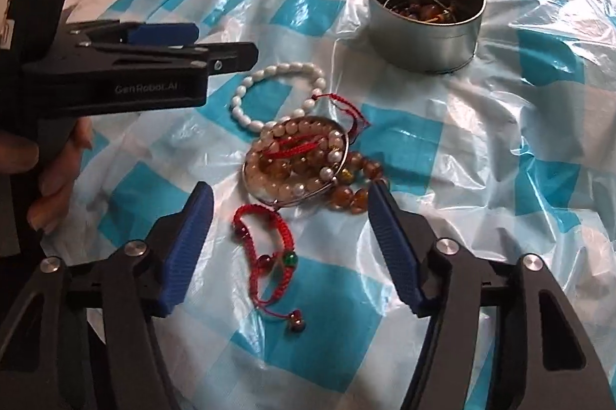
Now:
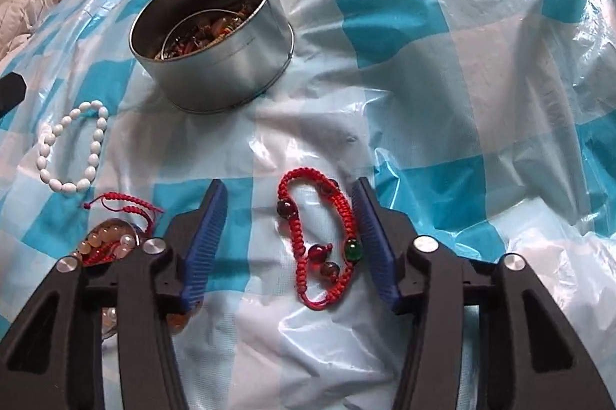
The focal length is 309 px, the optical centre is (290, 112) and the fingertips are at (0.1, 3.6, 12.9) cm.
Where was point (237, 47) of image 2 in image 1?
[451, 35]
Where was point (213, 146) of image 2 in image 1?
[416, 93]
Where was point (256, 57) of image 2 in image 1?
[457, 47]
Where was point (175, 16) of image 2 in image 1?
out of view
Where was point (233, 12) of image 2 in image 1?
[442, 5]
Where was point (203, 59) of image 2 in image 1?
[423, 31]
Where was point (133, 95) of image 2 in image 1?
[340, 30]
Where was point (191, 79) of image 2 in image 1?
[407, 41]
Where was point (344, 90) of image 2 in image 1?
[509, 93]
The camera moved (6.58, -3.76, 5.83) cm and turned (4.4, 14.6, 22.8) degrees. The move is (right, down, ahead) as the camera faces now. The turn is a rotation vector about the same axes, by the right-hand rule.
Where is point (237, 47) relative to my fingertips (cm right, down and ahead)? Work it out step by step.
In image 1: (451, 35)
Lens distortion: too large to triangulate
Depth ≈ 15.2 cm
Right of the camera = (x - centre x) × depth / focal length = (237 - 290) × 15.2 / 309 = -2.6 cm
Down from the camera = (y - centre y) × depth / focal length = (47 - 112) × 15.2 / 309 = -3.2 cm
Offset = (right, down, depth) - fingertips = (-2.6, -3.2, 15.2) - (0.1, 3.6, 12.9) = (-2.7, -6.8, 2.3) cm
Would the fingertips close on that exact spot? no
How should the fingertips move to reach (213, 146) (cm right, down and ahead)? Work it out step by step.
In image 1: (416, 93)
Lens distortion: too large to triangulate
Depth ≈ 15.9 cm
Right of the camera = (x - centre x) × depth / focal length = (213 - 290) × 15.9 / 309 = -4.0 cm
Down from the camera = (y - centre y) × depth / focal length = (146 - 112) × 15.9 / 309 = 1.7 cm
Offset = (right, down, depth) - fingertips = (-4.0, 1.7, 15.9) - (0.1, 3.6, 12.9) = (-4.1, -1.9, 3.0) cm
Would the fingertips close on that exact spot? no
